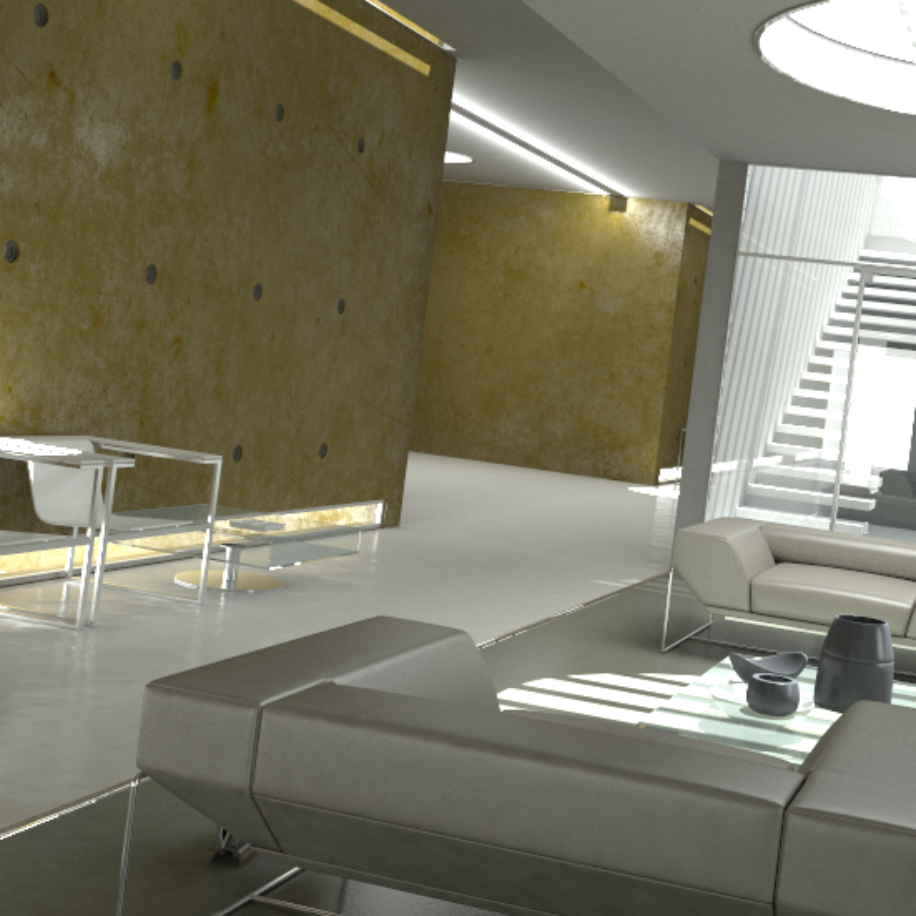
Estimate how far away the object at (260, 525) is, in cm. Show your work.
Endpoints: (228, 524), (285, 524)
Real size ≈ 27.1 cm
Apparent size = 285 - 228 = 57 px
Focal length ≈ 1470 px
Distance = focal length * real size / apparent size = 1470 * 27.1 / 57 = 698.9 cm
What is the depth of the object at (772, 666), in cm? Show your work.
Endpoints: (731, 665), (806, 664)
Real size ≈ 26.7 cm
Apparent size = sqrt((806 - 731)^2 + (665 - 664)^2) = 75 px
Distance = focal length * real size / apparent size = 1470 * 26.7 / 75 = 523.3 cm
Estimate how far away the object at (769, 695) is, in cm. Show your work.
Endpoints: (746, 694), (799, 694)
Real size ≈ 17.6 cm
Apparent size = 799 - 746 = 53 px
Distance = focal length * real size / apparent size = 1470 * 17.6 / 53 = 488.2 cm
